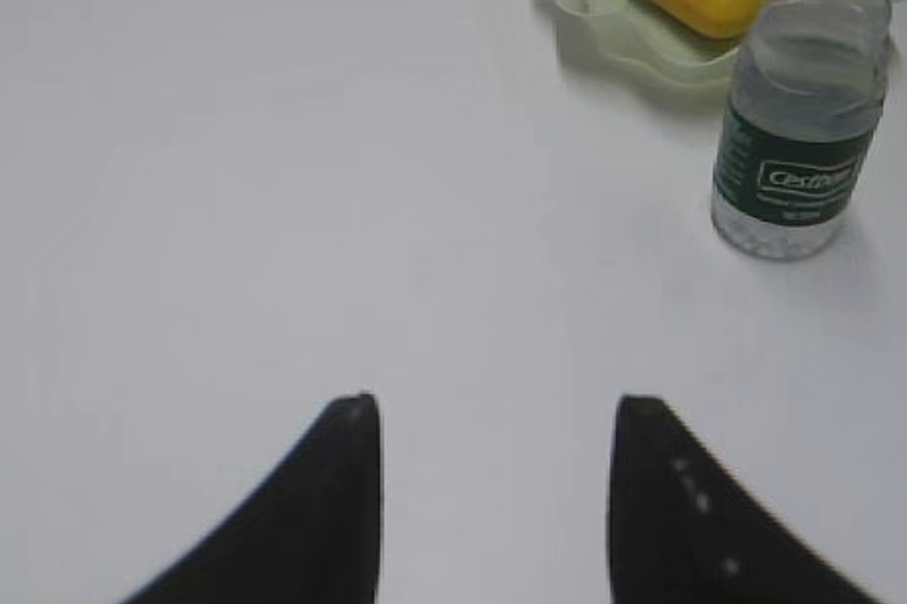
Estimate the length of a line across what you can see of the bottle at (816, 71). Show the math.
Physical span: about 5.8 cm
Opposite edges: (740, 56), (885, 86)
Apparent span = sqrt((885 - 740)^2 + (86 - 56)^2) = 148 px
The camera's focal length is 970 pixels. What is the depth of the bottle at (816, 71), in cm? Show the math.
Distance from the camera = focal length * physical span / apparent span = 970 * 5.8 / 148 = 38.0 cm
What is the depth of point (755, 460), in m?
0.38
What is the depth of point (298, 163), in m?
0.51
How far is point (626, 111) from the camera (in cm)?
53.1
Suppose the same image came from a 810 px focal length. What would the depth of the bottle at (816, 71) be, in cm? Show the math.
Distance from the camera = focal length * physical span / apparent span = 810 * 5.8 / 148 = 31.7 cm
